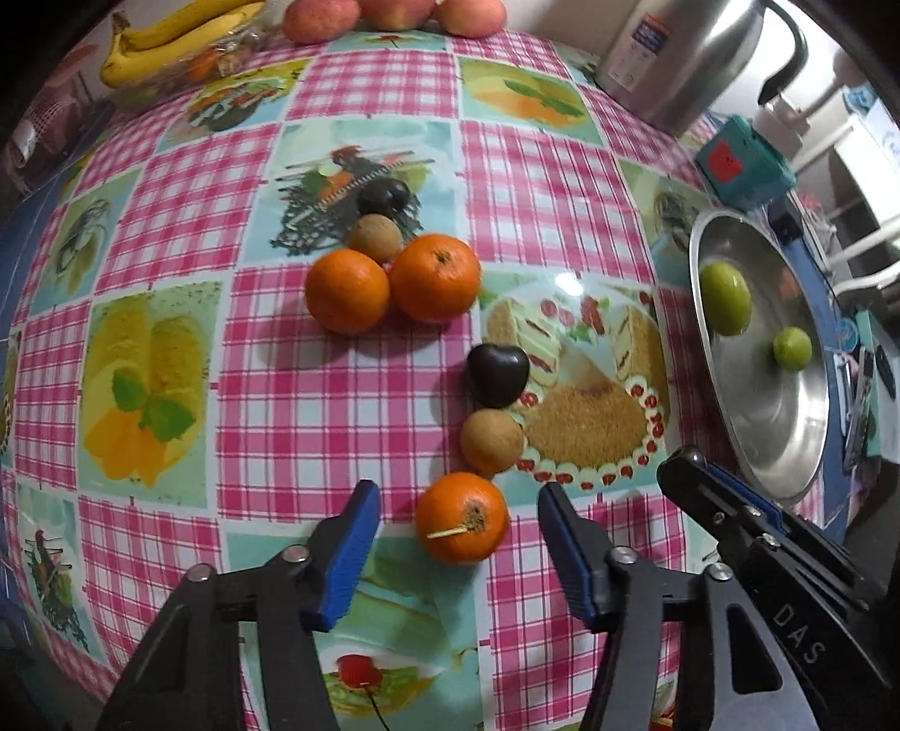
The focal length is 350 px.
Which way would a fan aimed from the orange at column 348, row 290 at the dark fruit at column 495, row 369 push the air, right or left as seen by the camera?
right
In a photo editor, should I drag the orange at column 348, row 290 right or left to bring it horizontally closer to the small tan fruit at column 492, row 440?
right
